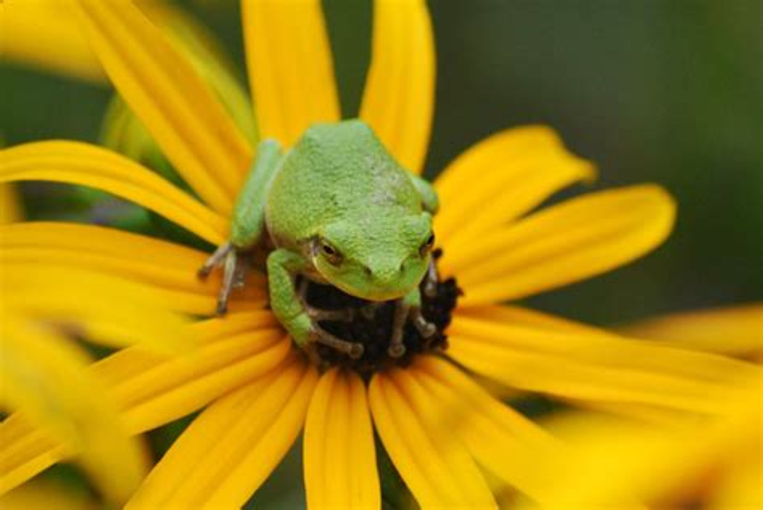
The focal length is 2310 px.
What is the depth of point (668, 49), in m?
0.271
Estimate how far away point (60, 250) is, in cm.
18.5
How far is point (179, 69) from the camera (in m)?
0.199
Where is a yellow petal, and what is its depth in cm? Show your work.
Position in the image: (560, 245)
Edges: (445, 274), (675, 208)
Span in the image = √((675 − 445)² + (274 − 208)²) = 239 px
Real span ≈ 2.2 cm
Distance = focal length × real span ÷ span in the image = 2310 × 2.2 ÷ 239 = 21.3 cm
